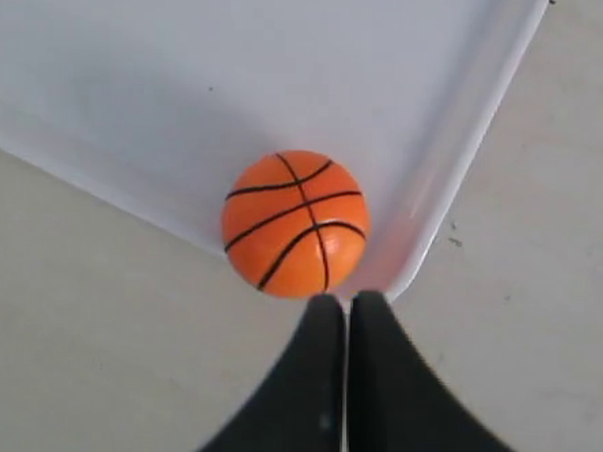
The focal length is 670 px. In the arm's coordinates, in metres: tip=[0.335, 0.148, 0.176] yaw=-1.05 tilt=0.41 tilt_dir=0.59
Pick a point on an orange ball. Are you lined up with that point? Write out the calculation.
Orange ball: at (294, 220)
Where the gripper would land: (349, 266)
Offset right in the image: about -0.021 m
Offset up in the image: about 0.018 m
Image right, in the arm's axes = (cos(yaw), sin(yaw)) = (cos(-1.05), sin(-1.05)) = (0.498, -0.867)
Image up, in the arm's axes = (-sin(yaw), cos(yaw)) = (0.867, 0.498)
Move = offset right * image right + offset up * image up = -0.021 * (0.498, -0.867) + 0.018 * (0.867, 0.498) = (0.005, 0.027) m
Target = tip + move = (0.335, 0.148) + (0.005, 0.027) = (0.340, 0.175) m
Length of the move = sqrt(0.005^2 + 0.027^2) = 0.027 m
Lined up (within 0.02 m)? 0.027 >= 0.02, so no
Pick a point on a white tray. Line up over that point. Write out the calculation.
White tray: at (189, 30)
Where the gripper would land: (349, 266)
Offset right in the image: about -0.078 m
Offset up in the image: about 0.105 m
Image right, in the arm's axes = (cos(yaw), sin(yaw)) = (cos(-1.05), sin(-1.05)) = (0.498, -0.867)
Image up, in the arm's axes = (-sin(yaw), cos(yaw)) = (0.867, 0.498)
Move = offset right * image right + offset up * image up = -0.078 * (0.498, -0.867) + 0.105 * (0.867, 0.498) = (0.052, 0.120) m
Target = tip + move = (0.335, 0.148) + (0.052, 0.120) = (0.387, 0.268) m
Length of the move = sqrt(0.052^2 + 0.120^2) = 0.131 m
Lined up already (within 0.02 m)? 0.131 >= 0.02, so no
